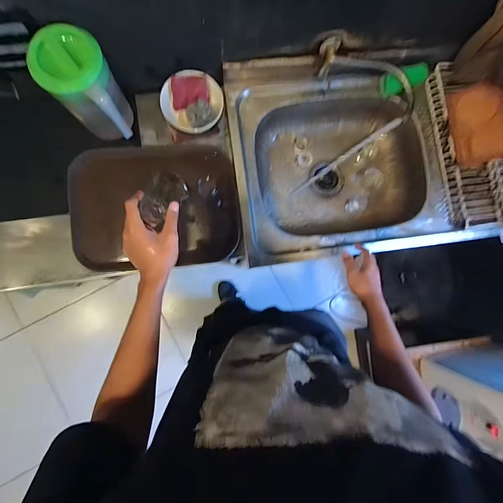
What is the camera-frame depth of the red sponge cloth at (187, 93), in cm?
74.2
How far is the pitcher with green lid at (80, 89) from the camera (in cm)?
63.3
